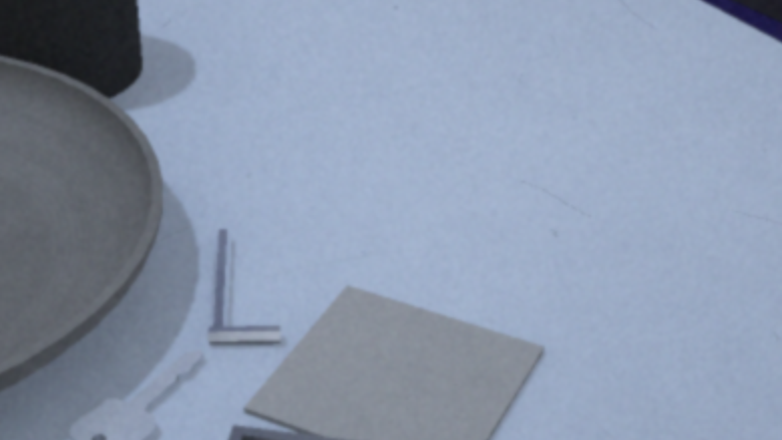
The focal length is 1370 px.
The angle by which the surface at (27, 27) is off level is 90 deg.
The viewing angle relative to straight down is 56 deg.
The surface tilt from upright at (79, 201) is 71 deg.
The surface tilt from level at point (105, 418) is 0 deg.
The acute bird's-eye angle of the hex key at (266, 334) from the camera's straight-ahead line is 5 deg.
